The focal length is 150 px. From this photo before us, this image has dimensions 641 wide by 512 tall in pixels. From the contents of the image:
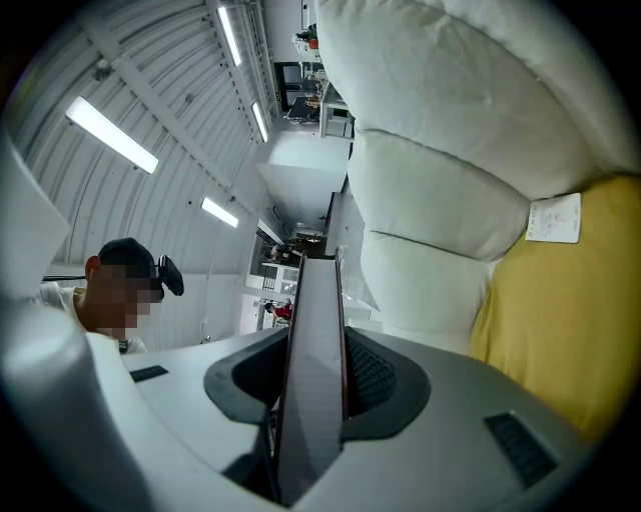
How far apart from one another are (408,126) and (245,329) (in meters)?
5.666

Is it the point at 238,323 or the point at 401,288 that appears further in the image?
the point at 238,323

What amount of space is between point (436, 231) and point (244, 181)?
4636mm

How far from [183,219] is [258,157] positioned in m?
2.993

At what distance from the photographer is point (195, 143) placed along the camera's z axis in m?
1.701

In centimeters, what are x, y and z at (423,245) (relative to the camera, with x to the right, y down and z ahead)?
(19.8, -1.7, 24.9)

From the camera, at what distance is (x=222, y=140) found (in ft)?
8.149

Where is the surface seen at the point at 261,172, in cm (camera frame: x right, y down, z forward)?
(-172.6, -261.6, 433.0)

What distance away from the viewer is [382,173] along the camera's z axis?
22.7 cm

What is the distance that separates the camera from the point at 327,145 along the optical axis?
13.033ft

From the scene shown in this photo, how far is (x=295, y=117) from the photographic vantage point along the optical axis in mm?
1691

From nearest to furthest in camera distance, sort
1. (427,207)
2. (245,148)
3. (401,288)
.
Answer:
(427,207) < (401,288) < (245,148)

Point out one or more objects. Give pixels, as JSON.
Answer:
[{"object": "white label", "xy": [555, 219]}, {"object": "yellow cushion", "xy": [561, 299]}]

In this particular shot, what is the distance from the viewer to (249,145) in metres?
3.484

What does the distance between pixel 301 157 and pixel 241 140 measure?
170.2cm

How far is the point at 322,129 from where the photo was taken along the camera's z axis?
1.652 meters

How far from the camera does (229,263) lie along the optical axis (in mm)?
3935
